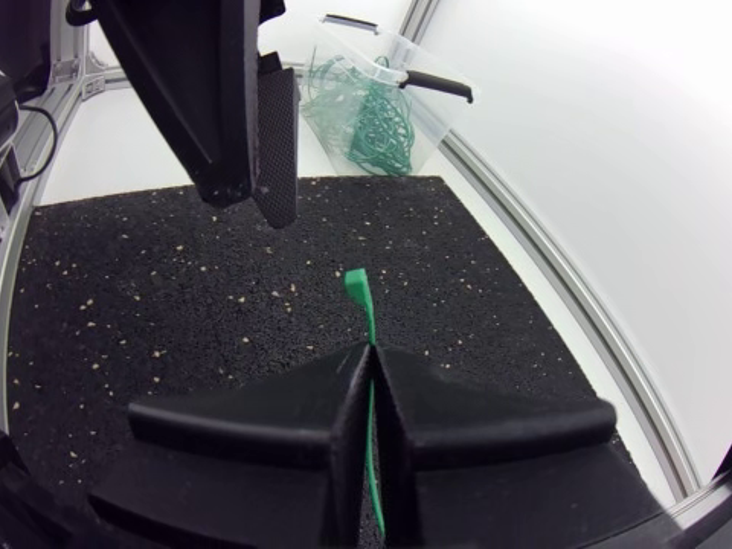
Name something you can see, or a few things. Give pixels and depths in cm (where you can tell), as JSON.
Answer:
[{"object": "bin", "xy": [414, 113], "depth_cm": 43.1}, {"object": "tie", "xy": [356, 281]}]

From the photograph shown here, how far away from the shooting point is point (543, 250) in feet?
1.612

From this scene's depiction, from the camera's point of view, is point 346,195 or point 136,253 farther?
point 346,195

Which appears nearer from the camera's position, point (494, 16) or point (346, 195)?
point (346, 195)

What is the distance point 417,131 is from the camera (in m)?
0.463

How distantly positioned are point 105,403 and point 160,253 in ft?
0.499

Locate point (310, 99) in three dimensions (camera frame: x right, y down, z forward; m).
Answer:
(-0.094, -0.287, 0.517)

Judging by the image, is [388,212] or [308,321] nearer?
[308,321]

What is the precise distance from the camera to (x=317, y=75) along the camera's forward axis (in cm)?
47.4

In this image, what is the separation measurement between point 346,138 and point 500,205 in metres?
0.291

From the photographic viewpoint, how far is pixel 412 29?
2.101 ft

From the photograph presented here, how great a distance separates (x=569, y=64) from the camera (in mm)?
409

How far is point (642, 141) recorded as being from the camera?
34.6 cm

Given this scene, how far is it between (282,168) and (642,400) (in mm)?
542

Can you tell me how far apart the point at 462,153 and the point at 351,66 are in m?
0.309

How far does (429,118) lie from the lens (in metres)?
0.444

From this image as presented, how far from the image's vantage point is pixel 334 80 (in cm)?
42.4

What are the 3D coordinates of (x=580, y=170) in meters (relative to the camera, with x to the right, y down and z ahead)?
(0.334, -0.160, 0.449)
